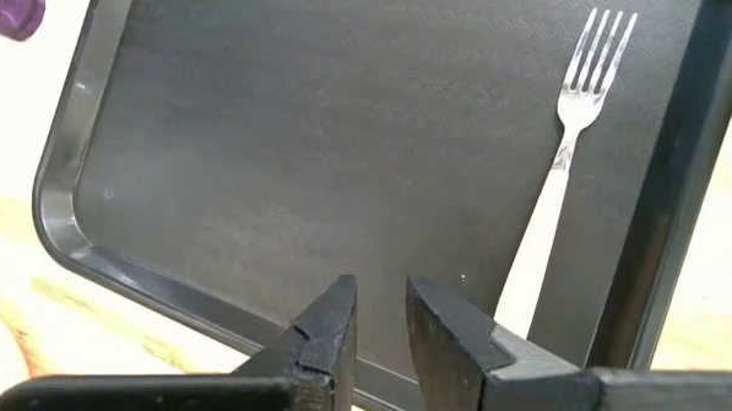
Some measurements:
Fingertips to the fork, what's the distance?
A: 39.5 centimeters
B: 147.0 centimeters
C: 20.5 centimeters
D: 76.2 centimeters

C

